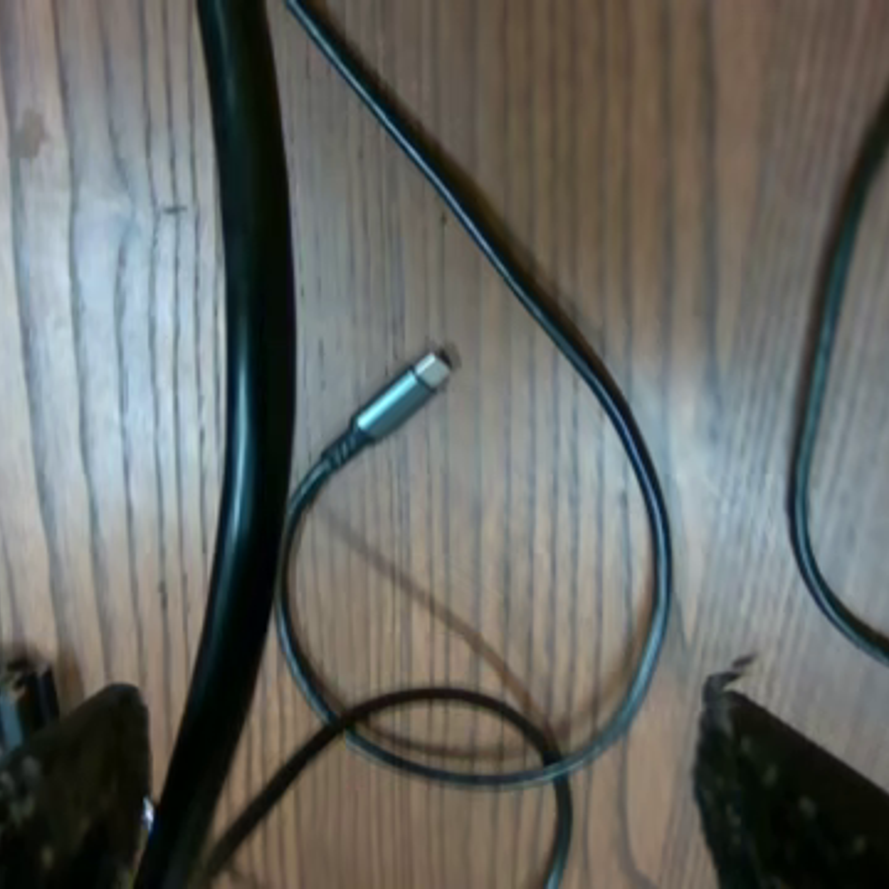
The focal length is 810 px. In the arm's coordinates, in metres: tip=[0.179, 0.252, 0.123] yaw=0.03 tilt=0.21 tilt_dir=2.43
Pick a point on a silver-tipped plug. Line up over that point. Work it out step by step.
Silver-tipped plug: at (411, 391)
Going straight down, the gripper lands at: (498, 425)
Gap right in the image ~ -0.023 m
Gap up in the image ~ 0.009 m
Image right, in the arm's axes = (cos(yaw), sin(yaw)) = (cos(0.03), sin(0.03)) = (1.000, 0.030)
Image up, in the arm's axes = (-sin(yaw), cos(yaw)) = (-0.030, 1.000)
Move = gap right * image right + gap up * image up = -0.023 * (1.000, 0.030) + 0.009 * (-0.030, 1.000) = (-0.023, 0.008) m
Goal = tip + move = (0.179, 0.252) + (-0.023, 0.008) = (0.156, 0.260) m
Distance to move = sqrt((-0.023)**2 + 0.008**2) = 0.024 m
Lined up to begin with (within 0.02 m)? 0.024 >= 0.02, so no
